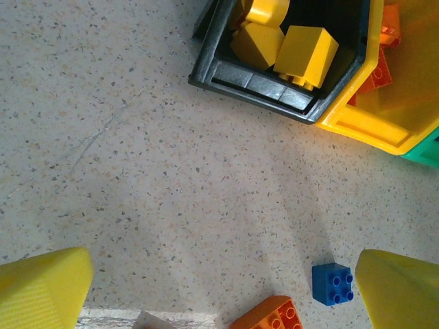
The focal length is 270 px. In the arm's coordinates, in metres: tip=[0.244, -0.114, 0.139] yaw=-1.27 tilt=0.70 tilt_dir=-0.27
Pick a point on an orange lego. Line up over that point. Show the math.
Orange lego: at (271, 316)
Spot straight below the gripper: (155, 222)
Offset right in the picture ~ 0.094 m
Offset up in the picture ~ -0.081 m
Picture right, in the arm's axes = (cos(yaw), sin(yaw)) = (cos(-1.27), sin(-1.27)) = (0.296, -0.955)
Picture up, in the arm's axes = (-sin(yaw), cos(yaw)) = (0.955, 0.296)
Move = offset right * picture right + offset up * picture up = 0.094 * (0.296, -0.955) + (-0.081) * (0.955, 0.296) = (-0.050, -0.114) m
Target = tip + move = (0.244, -0.114) + (-0.050, -0.114) = (0.194, -0.228) m
Distance to move = sqrt((-0.050)**2 + (-0.114)**2) = 0.124 m
Lined up before the move (within 0.02 m)? 0.124 >= 0.02, so no
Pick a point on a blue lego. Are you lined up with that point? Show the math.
Blue lego: at (333, 282)
Spot straight below the gripper: (155, 222)
Offset right in the picture ~ 0.163 m
Offset up in the picture ~ -0.061 m
Picture right, in the arm's axes = (cos(yaw), sin(yaw)) = (cos(-1.27), sin(-1.27)) = (0.296, -0.955)
Picture up, in the arm's axes = (-sin(yaw), cos(yaw)) = (0.955, 0.296)
Move = offset right * picture right + offset up * picture up = 0.163 * (0.296, -0.955) + (-0.061) * (0.955, 0.296) = (-0.010, -0.174) m
Target = tip + move = (0.244, -0.114) + (-0.010, -0.174) = (0.234, -0.288) m
Distance to move = sqrt((-0.010)**2 + (-0.174)**2) = 0.174 m
Lined up (within 0.02 m)? 0.174 >= 0.02, so no
